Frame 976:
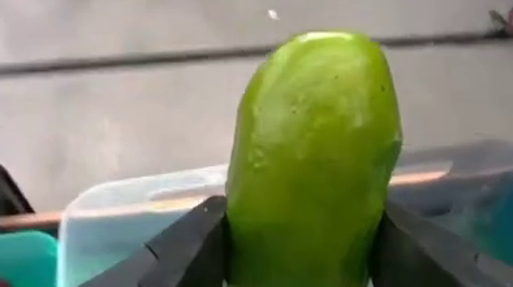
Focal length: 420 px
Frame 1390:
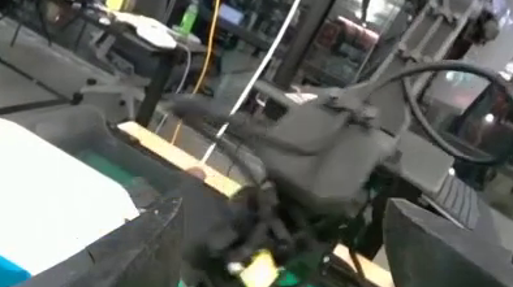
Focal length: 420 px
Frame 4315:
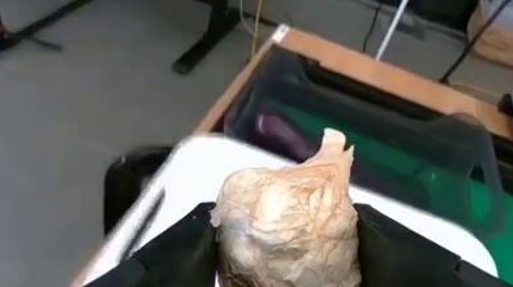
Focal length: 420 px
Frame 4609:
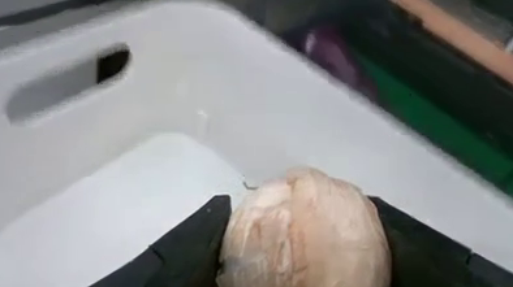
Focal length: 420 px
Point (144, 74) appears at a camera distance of 192 mm.
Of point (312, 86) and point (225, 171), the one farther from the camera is point (225, 171).
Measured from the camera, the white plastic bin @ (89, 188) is 200 mm away.
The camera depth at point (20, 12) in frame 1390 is 3197 mm.
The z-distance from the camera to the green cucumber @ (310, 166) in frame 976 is 88 mm.
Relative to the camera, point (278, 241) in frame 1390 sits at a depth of 257 mm.
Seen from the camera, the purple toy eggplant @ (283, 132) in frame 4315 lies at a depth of 341 mm.
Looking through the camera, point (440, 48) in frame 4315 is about 2531 mm away.
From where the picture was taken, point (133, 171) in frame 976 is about 1308 mm away.
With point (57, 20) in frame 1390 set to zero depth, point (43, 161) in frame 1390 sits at -2754 mm.
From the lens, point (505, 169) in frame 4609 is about 286 mm away.
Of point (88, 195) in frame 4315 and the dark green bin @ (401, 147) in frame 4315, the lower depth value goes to the dark green bin @ (401, 147) in frame 4315.
